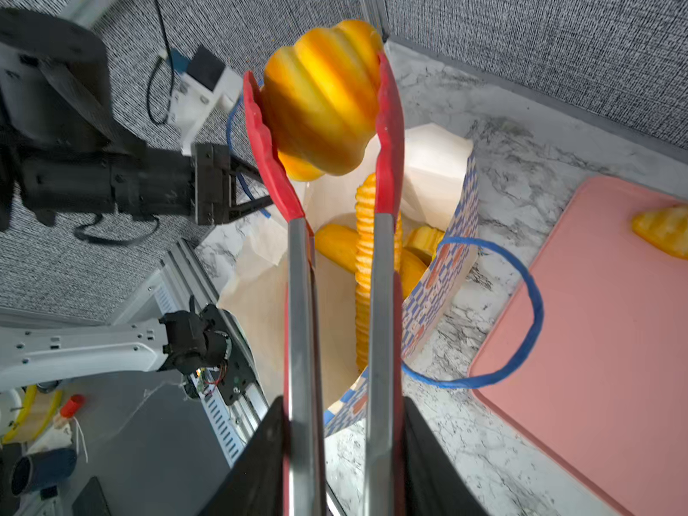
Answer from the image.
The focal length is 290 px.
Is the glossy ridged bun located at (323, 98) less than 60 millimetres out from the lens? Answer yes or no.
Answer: no
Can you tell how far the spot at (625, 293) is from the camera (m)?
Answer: 0.399 metres from the camera.
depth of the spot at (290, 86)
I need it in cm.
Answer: Maybe 11.7 centimetres.
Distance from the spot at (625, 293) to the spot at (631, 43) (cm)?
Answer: That's roughly 34.0 centimetres.
